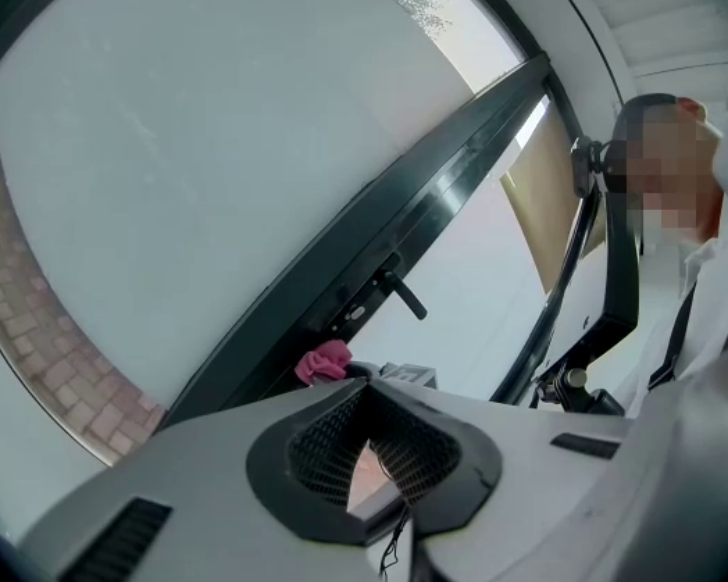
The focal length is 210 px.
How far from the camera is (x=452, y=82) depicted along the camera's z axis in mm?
390

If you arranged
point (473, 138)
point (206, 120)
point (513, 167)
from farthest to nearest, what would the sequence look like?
point (513, 167)
point (473, 138)
point (206, 120)

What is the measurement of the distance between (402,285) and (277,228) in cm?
25.5

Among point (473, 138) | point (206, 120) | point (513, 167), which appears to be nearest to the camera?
point (206, 120)

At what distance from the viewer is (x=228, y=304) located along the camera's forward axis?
0.34m

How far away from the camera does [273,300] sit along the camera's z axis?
30.4cm

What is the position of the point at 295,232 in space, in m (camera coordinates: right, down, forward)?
(-0.123, -0.102, 0.355)

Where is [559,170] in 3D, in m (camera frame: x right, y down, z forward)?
(0.958, -0.568, 0.684)

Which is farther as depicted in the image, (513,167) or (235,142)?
(513,167)

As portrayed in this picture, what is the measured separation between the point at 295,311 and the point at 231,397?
200mm

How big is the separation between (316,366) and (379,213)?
0.27 metres

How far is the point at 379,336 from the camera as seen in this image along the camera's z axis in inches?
18.72

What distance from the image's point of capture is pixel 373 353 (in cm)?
47.8

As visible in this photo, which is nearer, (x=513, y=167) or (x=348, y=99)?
(x=348, y=99)

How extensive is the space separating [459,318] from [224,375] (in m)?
0.57

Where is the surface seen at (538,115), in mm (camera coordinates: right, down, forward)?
(785, -767, 570)

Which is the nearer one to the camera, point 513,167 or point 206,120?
point 206,120

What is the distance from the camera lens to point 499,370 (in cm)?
71.8

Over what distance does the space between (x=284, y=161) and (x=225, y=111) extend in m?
0.17

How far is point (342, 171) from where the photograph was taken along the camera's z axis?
0.36 meters

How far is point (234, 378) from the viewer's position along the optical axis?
0.31 meters

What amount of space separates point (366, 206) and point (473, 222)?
14.74 inches

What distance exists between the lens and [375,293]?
1.309ft
